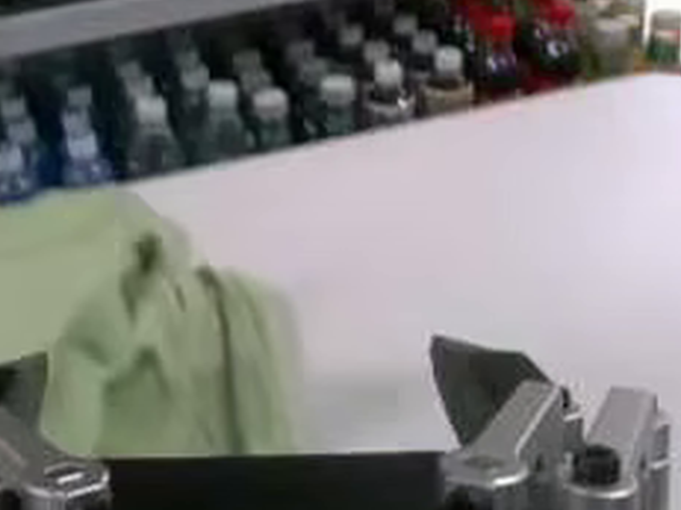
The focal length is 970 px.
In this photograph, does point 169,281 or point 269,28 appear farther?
point 269,28

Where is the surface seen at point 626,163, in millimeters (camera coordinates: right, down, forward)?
(140, -47, 499)

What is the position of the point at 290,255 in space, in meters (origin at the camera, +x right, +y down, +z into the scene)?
(-0.024, -0.001, 0.443)

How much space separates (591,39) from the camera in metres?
1.202

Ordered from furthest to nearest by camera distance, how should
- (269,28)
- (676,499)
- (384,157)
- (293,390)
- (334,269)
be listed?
(269,28)
(384,157)
(334,269)
(293,390)
(676,499)

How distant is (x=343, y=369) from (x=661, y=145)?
233mm

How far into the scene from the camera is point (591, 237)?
1.469ft

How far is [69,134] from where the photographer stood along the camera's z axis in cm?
106.6

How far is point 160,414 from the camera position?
1.152ft

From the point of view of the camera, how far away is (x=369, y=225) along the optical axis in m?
0.460

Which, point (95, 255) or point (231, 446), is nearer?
point (231, 446)

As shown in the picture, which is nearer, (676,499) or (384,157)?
(676,499)

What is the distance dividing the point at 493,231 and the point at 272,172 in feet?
0.401

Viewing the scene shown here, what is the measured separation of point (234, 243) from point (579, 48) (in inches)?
33.98

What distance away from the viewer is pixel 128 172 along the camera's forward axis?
1.063 m

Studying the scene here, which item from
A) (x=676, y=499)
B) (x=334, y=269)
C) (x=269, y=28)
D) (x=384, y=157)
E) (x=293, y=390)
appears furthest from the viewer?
(x=269, y=28)

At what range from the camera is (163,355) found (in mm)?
365

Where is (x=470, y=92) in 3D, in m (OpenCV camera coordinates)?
(0.148, -0.191, 1.143)

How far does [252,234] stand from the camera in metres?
0.458

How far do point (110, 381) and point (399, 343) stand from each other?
4.52 inches

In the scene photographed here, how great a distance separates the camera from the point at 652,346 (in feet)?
1.265

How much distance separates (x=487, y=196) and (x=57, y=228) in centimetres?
21.1

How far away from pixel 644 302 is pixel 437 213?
10.3 centimetres
